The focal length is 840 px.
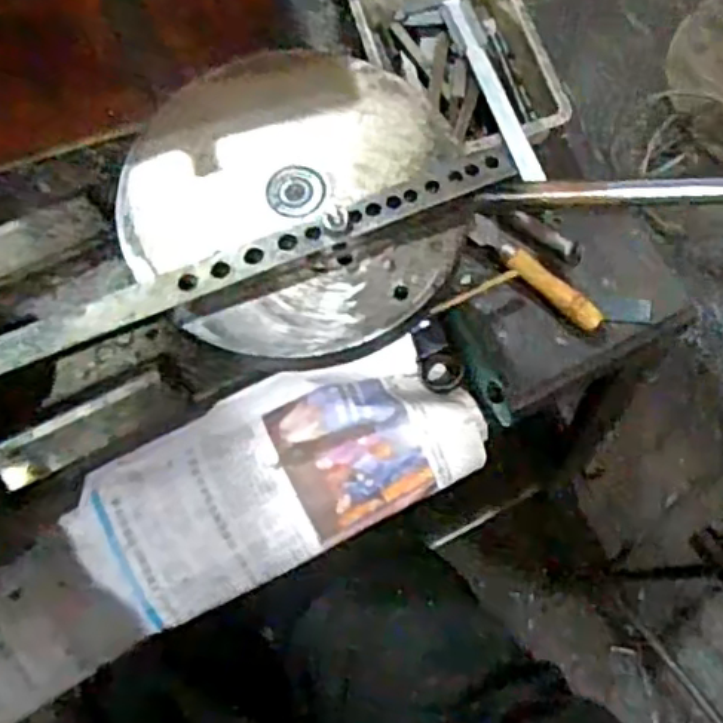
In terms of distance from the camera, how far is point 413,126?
483 mm

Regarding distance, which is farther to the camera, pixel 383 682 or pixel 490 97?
pixel 490 97

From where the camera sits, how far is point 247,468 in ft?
1.746

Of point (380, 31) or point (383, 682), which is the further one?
point (380, 31)

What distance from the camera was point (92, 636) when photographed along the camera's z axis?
548mm

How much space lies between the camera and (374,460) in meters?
0.535

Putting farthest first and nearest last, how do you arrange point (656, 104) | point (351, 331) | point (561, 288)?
point (656, 104) > point (561, 288) > point (351, 331)

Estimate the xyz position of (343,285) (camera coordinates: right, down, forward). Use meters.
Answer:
(-0.009, -0.041, 0.452)

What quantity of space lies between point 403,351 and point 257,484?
0.415 ft

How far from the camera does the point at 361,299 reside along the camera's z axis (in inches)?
17.81

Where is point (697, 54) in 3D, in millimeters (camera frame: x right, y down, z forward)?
(625, -574, 1480)

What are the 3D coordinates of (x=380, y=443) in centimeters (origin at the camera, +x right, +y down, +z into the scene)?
(1.3, 5.0, 53.2)

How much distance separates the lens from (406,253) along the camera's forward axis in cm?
45.3

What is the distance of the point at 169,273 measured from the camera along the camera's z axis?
1.482ft

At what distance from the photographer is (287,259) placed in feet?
1.465

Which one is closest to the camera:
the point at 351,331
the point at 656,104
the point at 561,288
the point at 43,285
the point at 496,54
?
the point at 351,331

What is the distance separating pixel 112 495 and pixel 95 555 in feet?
0.123

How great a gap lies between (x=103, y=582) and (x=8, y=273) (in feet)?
0.616

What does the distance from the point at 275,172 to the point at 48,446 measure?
7.27 inches

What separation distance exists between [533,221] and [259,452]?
0.797 ft

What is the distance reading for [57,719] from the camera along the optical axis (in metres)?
0.926

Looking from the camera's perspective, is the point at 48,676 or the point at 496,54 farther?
the point at 496,54

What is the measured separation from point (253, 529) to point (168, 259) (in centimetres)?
17.7
